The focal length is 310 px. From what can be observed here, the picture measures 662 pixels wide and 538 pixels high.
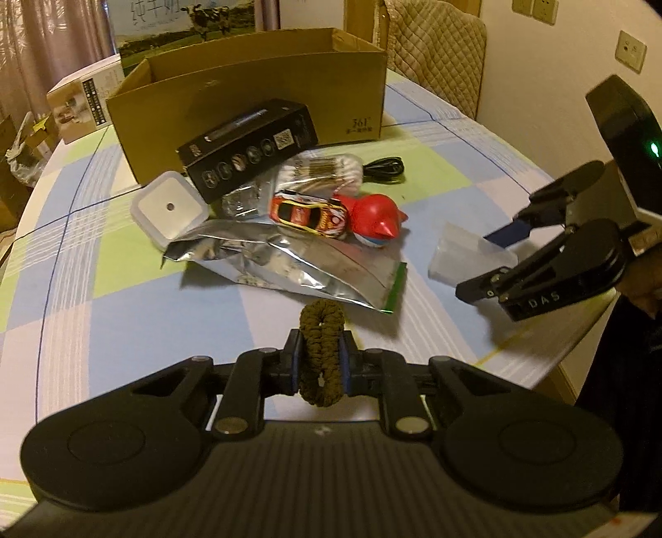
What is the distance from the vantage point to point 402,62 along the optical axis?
0.737 m

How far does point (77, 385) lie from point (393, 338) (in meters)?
0.270

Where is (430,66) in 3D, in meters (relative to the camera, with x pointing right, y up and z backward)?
(0.333, 0.606, -0.773)

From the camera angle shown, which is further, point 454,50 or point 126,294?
point 454,50

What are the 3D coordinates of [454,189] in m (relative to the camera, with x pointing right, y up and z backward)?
(0.159, 0.088, -0.341)

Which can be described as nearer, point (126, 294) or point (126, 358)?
point (126, 358)

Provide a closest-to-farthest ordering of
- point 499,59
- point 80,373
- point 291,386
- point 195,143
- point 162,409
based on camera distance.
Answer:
point 162,409 < point 291,386 < point 80,373 < point 195,143 < point 499,59

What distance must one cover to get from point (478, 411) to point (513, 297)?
0.148 m

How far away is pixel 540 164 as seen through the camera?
0.781 m

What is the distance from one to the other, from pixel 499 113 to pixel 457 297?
961 millimetres

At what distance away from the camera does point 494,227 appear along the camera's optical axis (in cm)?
30.3

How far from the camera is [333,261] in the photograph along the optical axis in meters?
0.214

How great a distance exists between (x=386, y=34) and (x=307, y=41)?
0.402 m

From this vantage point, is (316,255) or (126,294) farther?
(126,294)

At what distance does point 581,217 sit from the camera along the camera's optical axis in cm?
15.5

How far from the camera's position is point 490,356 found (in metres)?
0.214

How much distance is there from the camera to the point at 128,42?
0.369 meters

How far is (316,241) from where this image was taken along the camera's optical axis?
8.90 inches

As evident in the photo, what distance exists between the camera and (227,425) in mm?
60

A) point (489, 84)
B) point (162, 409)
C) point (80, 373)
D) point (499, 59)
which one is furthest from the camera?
point (489, 84)

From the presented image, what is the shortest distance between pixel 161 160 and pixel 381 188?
266 mm

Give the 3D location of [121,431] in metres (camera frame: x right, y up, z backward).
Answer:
(-0.044, -0.037, -0.049)

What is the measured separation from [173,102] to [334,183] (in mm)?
201
